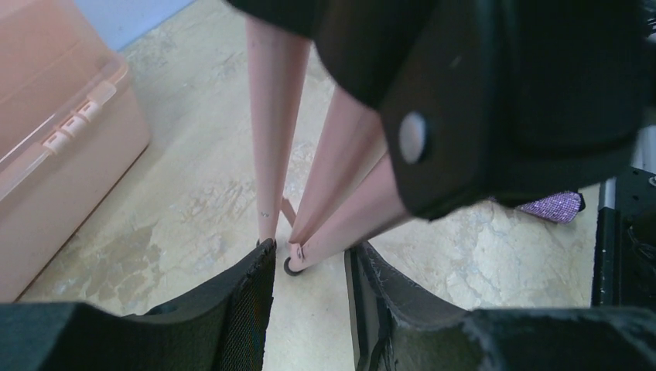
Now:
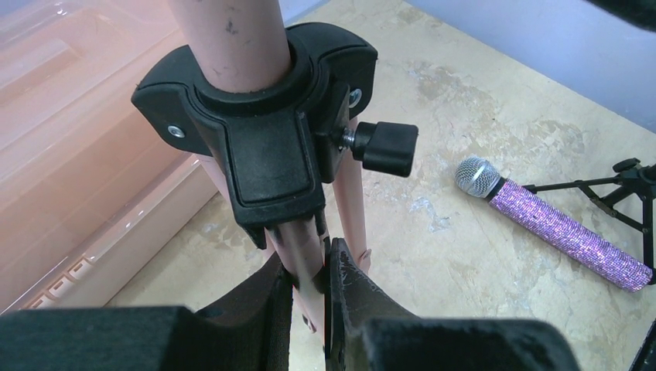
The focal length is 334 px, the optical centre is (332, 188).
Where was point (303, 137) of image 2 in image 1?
moved
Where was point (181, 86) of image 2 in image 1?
moved
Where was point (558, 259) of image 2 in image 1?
[491, 210]
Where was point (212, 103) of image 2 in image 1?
moved
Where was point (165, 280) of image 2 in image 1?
out of view
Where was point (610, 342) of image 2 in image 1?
[564, 281]
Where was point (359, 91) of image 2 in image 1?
moved
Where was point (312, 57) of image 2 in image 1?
moved
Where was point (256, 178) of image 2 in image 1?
moved
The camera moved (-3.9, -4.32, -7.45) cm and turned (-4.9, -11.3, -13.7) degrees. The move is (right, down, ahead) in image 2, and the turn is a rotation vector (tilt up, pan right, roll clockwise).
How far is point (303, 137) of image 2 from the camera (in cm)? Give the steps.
Same point in image 1: it moved, so can't triangulate
Estimated depth ≈ 8.4 cm
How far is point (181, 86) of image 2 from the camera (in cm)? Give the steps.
Same point in image 1: it moved, so can't triangulate
Estimated depth ≈ 9.0 cm
